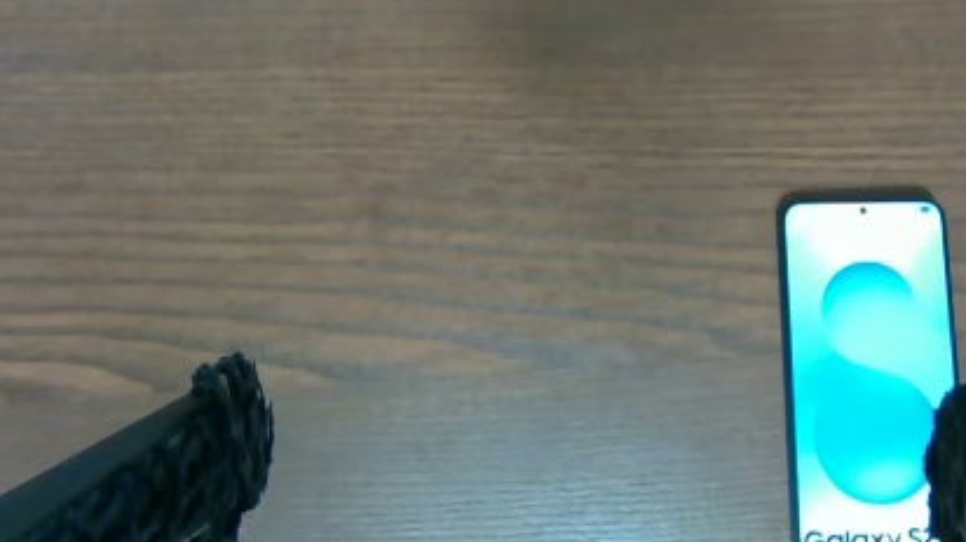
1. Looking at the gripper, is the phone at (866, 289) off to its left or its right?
Going by the photo, right.
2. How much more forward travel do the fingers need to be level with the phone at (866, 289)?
205 millimetres more.
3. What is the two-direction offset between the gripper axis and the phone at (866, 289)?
Go 118 millimetres to the right and 125 millimetres down.
